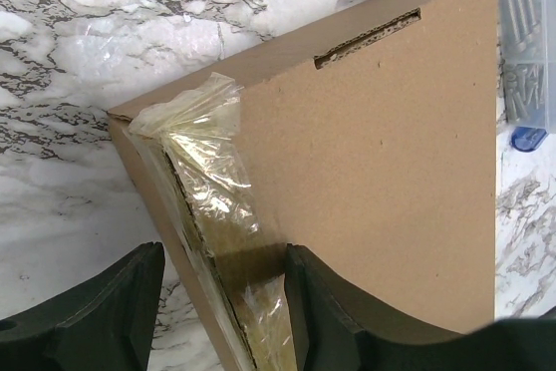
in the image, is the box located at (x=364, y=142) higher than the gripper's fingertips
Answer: Yes.
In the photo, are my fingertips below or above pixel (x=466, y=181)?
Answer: The fingertips appear below pixel (x=466, y=181) in the photo.
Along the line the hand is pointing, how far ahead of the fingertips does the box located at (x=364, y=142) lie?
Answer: 3.8 cm forward.
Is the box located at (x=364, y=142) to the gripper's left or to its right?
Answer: Right, I think.
